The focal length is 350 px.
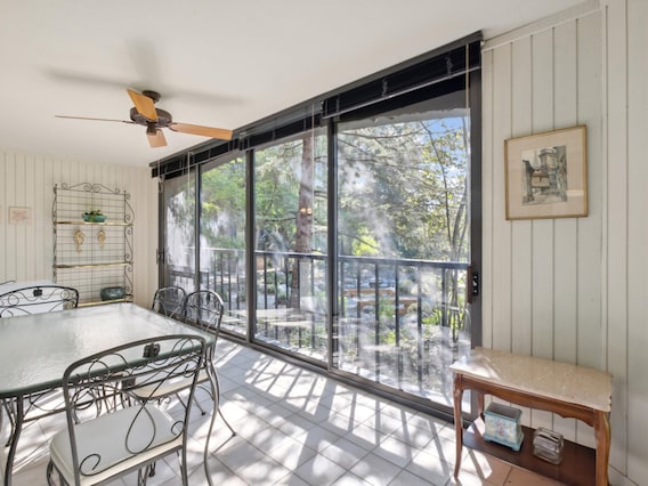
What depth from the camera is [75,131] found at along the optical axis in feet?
12.6

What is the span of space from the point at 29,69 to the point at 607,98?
360cm

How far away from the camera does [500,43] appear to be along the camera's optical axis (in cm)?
210

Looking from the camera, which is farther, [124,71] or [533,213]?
[124,71]

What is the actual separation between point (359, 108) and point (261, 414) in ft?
8.19

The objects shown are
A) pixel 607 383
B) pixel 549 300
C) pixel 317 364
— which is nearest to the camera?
pixel 607 383

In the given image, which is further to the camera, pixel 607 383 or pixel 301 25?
pixel 301 25

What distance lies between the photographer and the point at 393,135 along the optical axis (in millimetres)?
2689

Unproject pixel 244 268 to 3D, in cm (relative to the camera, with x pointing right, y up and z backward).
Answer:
(-95, -31, -411)

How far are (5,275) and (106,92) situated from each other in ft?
11.5

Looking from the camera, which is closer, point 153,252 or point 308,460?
point 308,460

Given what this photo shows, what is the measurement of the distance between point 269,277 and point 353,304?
1.23 meters

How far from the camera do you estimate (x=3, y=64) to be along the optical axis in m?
2.35

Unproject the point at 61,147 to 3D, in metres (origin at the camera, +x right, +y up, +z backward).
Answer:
(-3.47, 1.26, -4.51)

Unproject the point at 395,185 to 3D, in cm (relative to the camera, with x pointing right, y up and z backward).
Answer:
(55, 45, -269)

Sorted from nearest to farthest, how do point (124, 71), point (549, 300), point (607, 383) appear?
1. point (607, 383)
2. point (549, 300)
3. point (124, 71)

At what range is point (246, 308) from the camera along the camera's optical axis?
405 centimetres

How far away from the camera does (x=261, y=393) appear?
2843mm

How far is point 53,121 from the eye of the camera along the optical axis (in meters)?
3.49

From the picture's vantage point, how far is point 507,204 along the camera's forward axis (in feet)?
6.81

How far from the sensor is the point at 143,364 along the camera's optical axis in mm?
1582

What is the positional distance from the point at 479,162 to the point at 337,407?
1999 mm

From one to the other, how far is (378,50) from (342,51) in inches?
9.2
